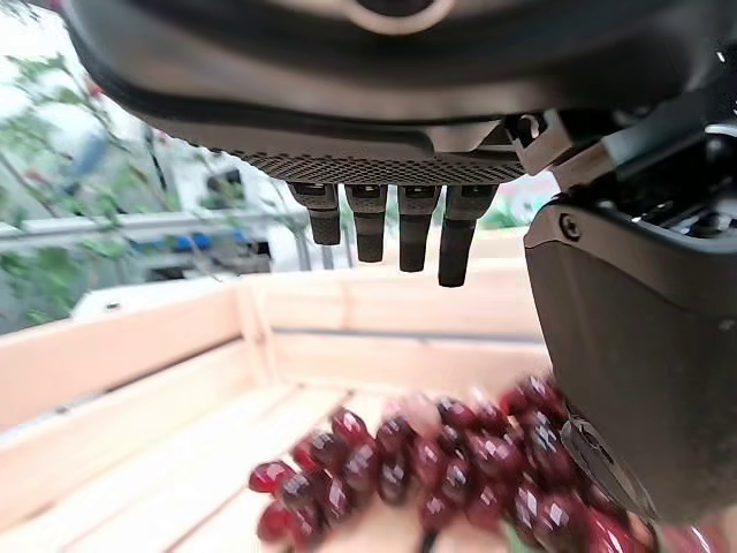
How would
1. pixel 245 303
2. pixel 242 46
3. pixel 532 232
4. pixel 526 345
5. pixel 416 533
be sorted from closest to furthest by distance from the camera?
pixel 242 46
pixel 532 232
pixel 416 533
pixel 526 345
pixel 245 303

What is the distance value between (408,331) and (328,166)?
26.8 cm

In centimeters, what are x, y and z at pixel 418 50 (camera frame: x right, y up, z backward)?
(0.4, 3.0, -4.4)

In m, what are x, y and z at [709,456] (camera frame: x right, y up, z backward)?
(0.060, -0.031, -0.065)

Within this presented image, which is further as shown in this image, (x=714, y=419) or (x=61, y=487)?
(x=61, y=487)

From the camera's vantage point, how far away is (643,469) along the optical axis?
0.077 meters

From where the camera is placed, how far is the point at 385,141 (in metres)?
0.060

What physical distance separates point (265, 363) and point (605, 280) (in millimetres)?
396

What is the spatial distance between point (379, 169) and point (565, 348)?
6.1cm

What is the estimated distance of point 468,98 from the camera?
49 mm

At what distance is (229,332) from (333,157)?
35.9cm

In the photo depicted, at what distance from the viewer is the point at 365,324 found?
0.361m

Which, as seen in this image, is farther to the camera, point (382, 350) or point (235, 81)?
point (382, 350)

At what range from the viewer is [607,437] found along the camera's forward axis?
83 millimetres

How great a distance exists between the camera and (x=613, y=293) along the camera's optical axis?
0.206 ft

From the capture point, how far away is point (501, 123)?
0.064 m

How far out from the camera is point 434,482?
186mm
